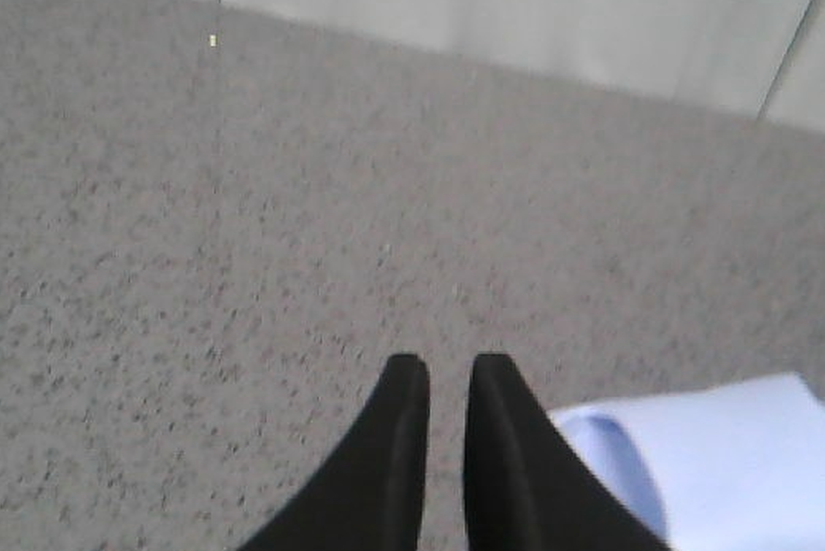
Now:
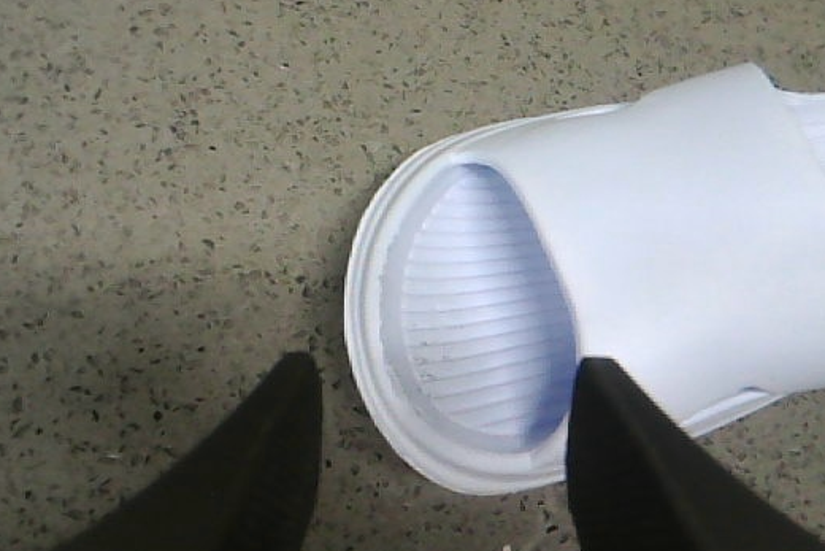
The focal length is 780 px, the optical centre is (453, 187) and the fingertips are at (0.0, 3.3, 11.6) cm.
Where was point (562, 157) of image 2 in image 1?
[659, 415]
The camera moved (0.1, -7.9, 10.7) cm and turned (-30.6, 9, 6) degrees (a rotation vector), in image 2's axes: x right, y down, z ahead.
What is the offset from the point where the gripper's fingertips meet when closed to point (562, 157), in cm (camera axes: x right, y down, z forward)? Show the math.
Same point in image 1: (659, 415)
Lens distortion: small
Without the rotation = (659, 415) rotated by (30.6, -9, -6) degrees = (529, -28)
Shift in y = -28 − 157 = -185 px
Pixels from centre = -28 − 187 = -215 px
Depth = (focal length × move down − pixels from centre × move ahead) ÷ shift = (780 × (-7.9) − (-215) × 10.7) ÷ (-185) = (-6162 − (-2300.5)) ÷ (-185) = -3861.5 ÷ (-185) = 20.9 cm
Right of the camera = (x − centre x) × depth ÷ focal length = (562 − 453) × 20.9 ÷ 780 = 2.9 cm
Down from the camera = (y − centre y) × depth ÷ focal length = (157 − 187) × 20.9 ÷ 780 = -0.8 cm
Offset = (right, down, depth) − fingertips = (2.9, -0.8, 20.9) − (0.0, 3.3, 11.6) = (2.9, -4.1, 9.3) cm
Between the fingers? no
